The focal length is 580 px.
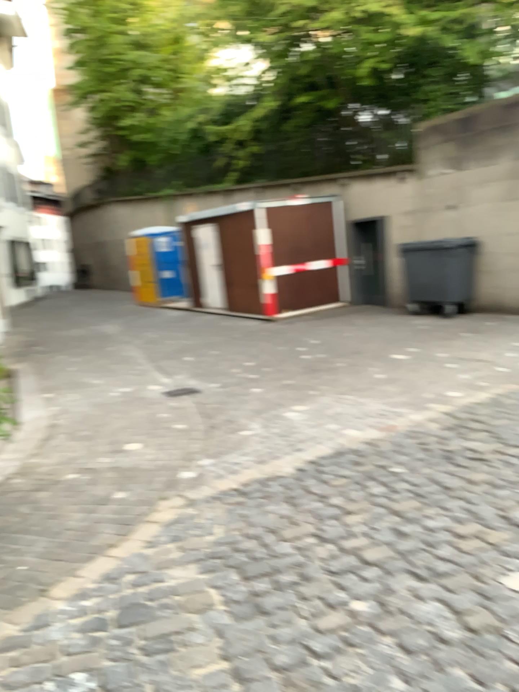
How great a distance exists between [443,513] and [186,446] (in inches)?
88.7

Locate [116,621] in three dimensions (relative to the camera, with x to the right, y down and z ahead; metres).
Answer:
(-0.62, 1.19, 2.51)

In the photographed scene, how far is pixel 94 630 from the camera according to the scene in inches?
97.0

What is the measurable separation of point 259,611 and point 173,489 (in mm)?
1552

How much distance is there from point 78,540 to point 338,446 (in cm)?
208

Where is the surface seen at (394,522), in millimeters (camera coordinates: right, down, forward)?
(734, 972, 3195)

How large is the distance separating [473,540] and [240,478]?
65.5 inches

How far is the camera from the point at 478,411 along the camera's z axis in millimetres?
4973

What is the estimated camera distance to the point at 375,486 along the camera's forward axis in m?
3.70

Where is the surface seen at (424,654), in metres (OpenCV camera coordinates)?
(0.60, 1.14, 2.15)

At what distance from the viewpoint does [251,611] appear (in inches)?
99.3

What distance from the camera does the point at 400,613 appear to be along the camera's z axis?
2.39m

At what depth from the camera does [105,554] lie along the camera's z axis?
3113mm

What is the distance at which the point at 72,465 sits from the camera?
14.8 ft

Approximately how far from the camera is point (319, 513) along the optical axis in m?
3.41

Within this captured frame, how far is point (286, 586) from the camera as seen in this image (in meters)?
2.68
